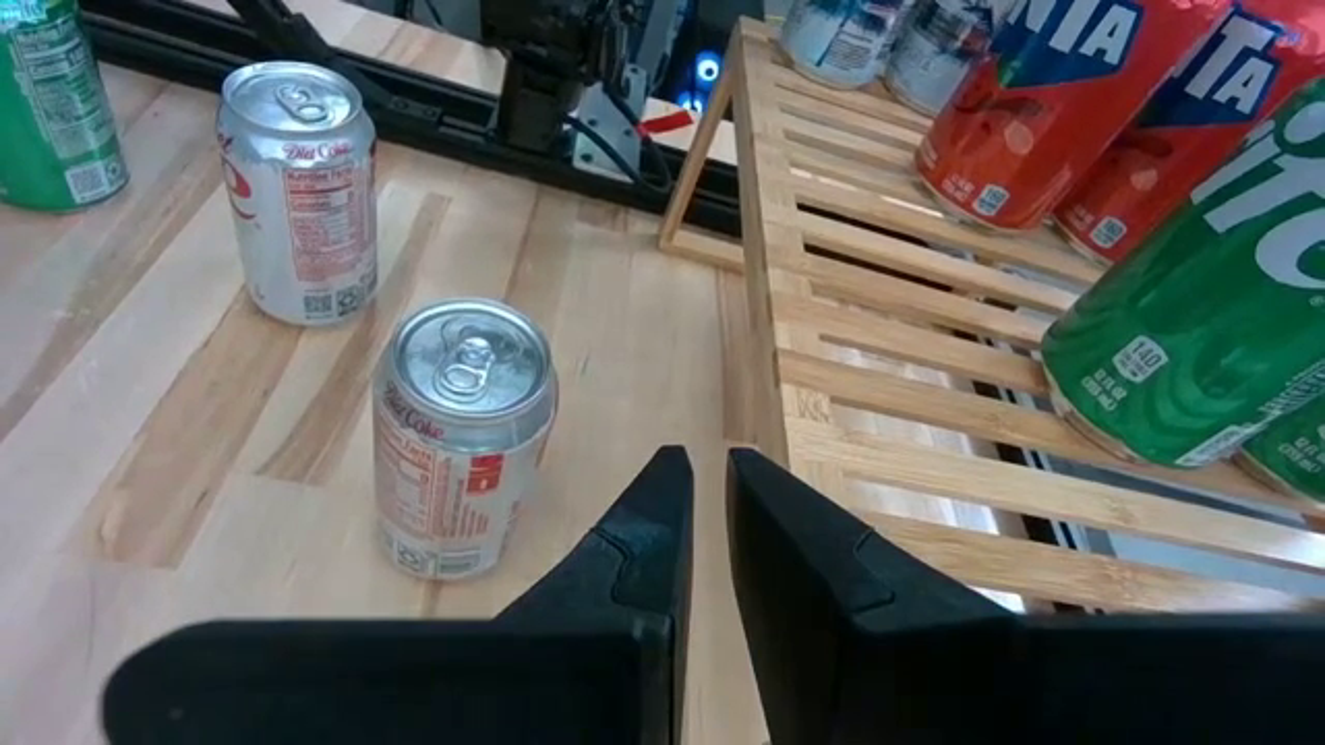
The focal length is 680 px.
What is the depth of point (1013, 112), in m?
0.265
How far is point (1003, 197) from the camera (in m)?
0.284
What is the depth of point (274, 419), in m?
0.323
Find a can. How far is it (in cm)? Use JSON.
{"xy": [297, 135], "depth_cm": 28.2}
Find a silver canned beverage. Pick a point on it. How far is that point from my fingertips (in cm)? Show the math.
Where the fingertips would meet: at (723, 481), depth ≈ 10.9 cm
Silver canned beverage: at (839, 32), depth ≈ 33.2 cm
Ahead = object depth - fingertip depth = 33.2 - 10.9 = 22.3 cm
Right of the fingertips ≈ 8.0 cm
Down from the fingertips ≈ -18.4 cm
Distance = √(ahead² + right² + down²) = √(22.3² + 8.0² + (-18.4)²) = 30.0 cm
